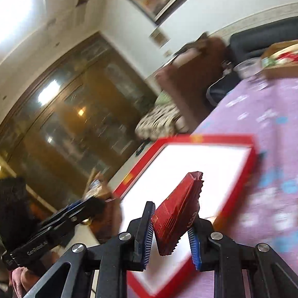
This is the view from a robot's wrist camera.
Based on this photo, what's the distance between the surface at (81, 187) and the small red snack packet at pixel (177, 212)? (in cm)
318 centimeters.
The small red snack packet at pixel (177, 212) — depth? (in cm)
8 centimeters.
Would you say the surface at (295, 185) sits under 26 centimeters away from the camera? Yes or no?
Yes.
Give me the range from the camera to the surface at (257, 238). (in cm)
11 centimeters.
